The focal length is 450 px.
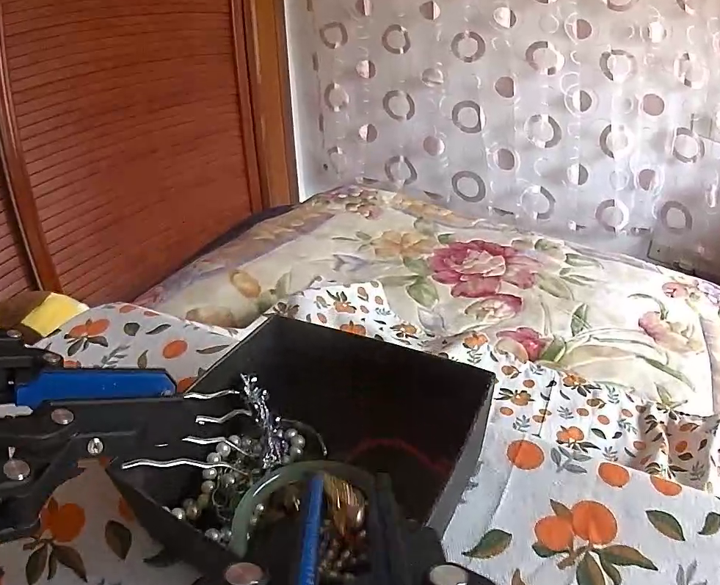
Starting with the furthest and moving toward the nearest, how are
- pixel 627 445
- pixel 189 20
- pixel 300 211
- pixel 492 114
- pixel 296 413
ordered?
pixel 492 114 → pixel 300 211 → pixel 189 20 → pixel 627 445 → pixel 296 413

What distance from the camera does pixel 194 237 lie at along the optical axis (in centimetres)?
115.4

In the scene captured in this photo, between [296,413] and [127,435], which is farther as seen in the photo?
[296,413]

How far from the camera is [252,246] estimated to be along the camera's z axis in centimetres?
103.7

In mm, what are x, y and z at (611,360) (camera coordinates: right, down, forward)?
(454, 105, 722)

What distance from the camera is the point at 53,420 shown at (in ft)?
0.32

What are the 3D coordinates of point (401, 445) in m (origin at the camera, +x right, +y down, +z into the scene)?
(0.020, 0.072, 0.207)

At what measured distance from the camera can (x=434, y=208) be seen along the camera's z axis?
136.9cm

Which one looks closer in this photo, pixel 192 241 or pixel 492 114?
pixel 192 241

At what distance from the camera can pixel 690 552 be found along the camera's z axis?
15.3cm

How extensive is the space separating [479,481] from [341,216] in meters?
1.10

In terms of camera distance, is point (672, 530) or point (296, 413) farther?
point (296, 413)

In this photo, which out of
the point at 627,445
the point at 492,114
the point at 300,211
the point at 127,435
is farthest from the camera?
the point at 492,114

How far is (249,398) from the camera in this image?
22.1cm

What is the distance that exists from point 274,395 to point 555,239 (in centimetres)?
112.6

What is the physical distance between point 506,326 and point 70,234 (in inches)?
35.72

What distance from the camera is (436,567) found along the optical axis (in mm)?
73

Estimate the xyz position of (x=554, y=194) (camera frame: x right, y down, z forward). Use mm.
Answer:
(836, -451, 1816)

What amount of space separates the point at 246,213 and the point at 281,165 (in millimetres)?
967

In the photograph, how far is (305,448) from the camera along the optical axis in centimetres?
22.3

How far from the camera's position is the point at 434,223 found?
1.28 meters

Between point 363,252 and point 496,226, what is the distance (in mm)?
438

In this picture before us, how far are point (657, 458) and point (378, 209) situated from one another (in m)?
1.02
